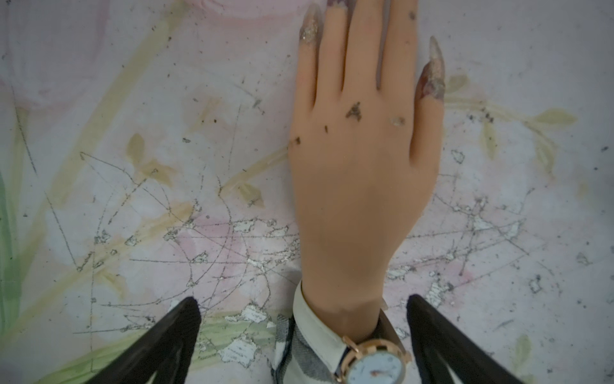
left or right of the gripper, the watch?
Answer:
right
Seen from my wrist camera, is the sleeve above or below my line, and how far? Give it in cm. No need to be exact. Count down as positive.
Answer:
3
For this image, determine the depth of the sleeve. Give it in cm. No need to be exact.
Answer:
11
